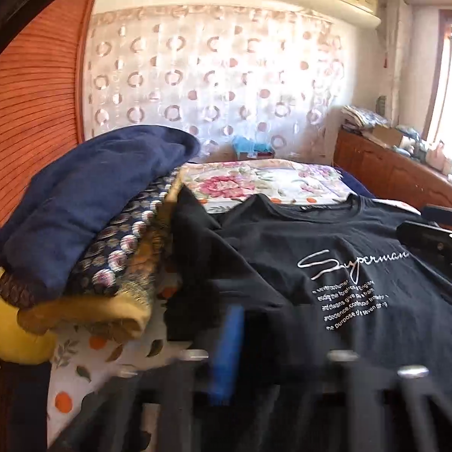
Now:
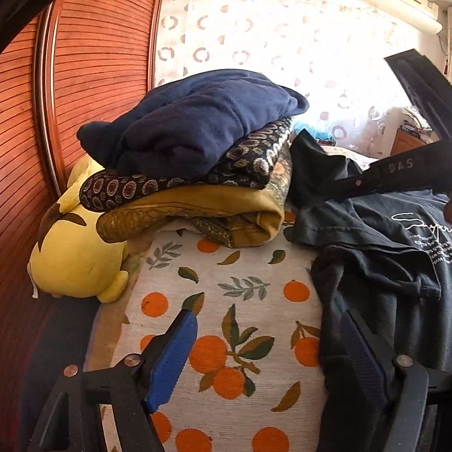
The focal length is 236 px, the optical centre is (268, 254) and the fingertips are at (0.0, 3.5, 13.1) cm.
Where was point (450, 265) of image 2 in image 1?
[368, 317]
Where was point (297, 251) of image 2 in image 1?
[172, 341]
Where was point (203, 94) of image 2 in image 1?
[41, 211]
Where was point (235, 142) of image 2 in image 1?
[84, 251]
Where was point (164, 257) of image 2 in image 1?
[66, 355]
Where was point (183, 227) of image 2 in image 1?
[75, 324]
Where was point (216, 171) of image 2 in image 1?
[75, 283]
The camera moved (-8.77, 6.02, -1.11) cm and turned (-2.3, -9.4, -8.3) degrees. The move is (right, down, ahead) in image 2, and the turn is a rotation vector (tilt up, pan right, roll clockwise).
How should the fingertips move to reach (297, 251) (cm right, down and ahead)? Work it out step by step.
Same point in image 1: (172, 341)
Lens distortion: too large to triangulate
Depth by eye ≈ 21.6 cm
Right of the camera = (x - centre x) × depth / focal length = (297 - 268) × 21.6 / 236 = 2.7 cm
Down from the camera = (y - centre y) × depth / focal length = (251 - 254) × 21.6 / 236 = -0.3 cm
Offset = (right, down, depth) - fingertips = (2.7, -0.3, 21.6) - (0.0, 3.5, 13.1) = (2.7, -3.8, 8.5) cm
Between the fingers? no
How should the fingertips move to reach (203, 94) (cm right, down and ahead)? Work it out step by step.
Same point in image 1: (41, 211)
Lens distortion: too large to triangulate
Depth by eye ≈ 14.0 cm
Right of the camera ≈ -4.7 cm
Down from the camera ≈ -11.8 cm
Offset = (right, down, depth) - fingertips = (-4.7, -11.8, 14.0) - (0.0, 3.5, 13.1) = (-4.7, -15.3, 0.9) cm
Between the fingers? no
